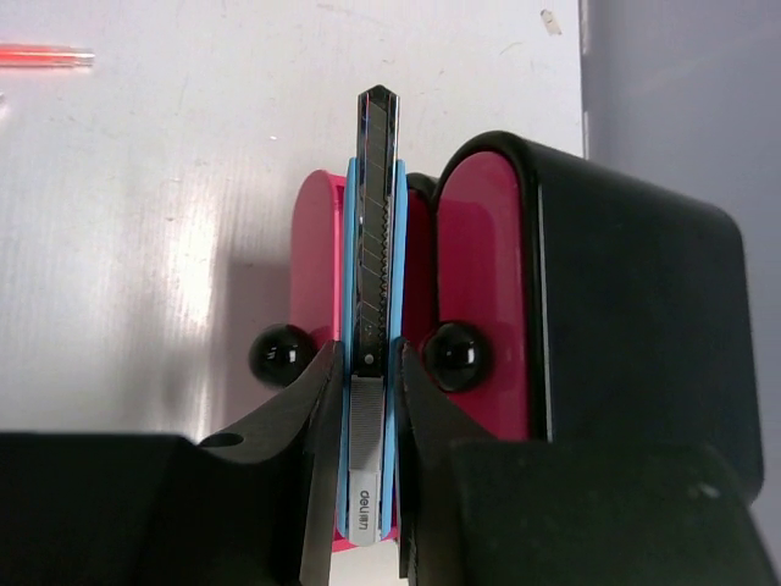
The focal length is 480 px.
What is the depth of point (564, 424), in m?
0.18
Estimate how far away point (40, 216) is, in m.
0.25
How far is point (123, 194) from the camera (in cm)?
27.0
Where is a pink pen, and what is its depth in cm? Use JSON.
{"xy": [22, 57], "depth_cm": 24.7}
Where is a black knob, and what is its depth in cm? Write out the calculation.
Pixel: (283, 350)
Opposite edges: (257, 378), (303, 331)
Span in pixels = √((303 − 257)² + (378 − 331)²) = 66 px
Physical span ≈ 2.8 cm
Depth = focal length × physical span ÷ span in pixels = 480 × 2.8 ÷ 66 = 20.4 cm
